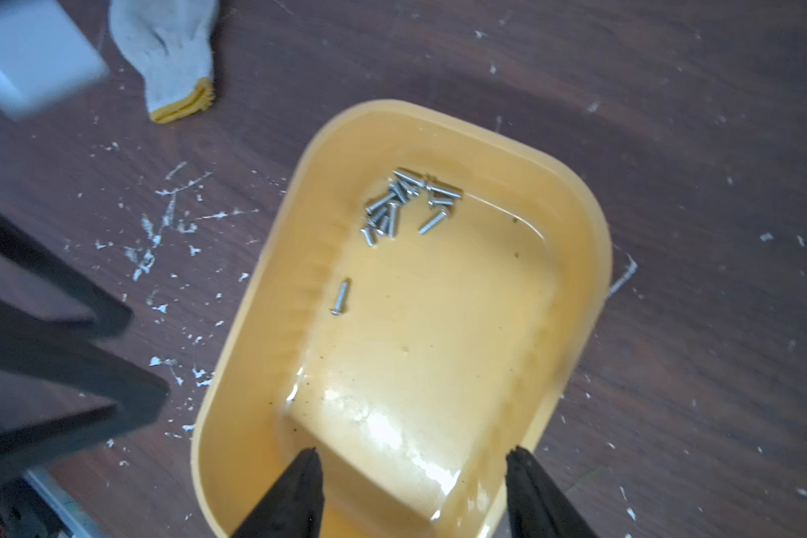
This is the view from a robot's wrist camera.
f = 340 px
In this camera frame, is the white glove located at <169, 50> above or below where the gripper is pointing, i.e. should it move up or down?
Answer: up
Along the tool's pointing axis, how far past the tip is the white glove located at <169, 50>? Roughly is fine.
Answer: ~27 centimeters
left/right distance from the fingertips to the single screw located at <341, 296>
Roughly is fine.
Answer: 5 centimeters left
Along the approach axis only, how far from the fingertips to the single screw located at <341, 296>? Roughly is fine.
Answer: ~15 centimeters
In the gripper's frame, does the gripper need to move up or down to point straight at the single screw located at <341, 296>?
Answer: down
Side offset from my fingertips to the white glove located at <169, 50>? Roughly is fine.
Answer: 20 centimeters left
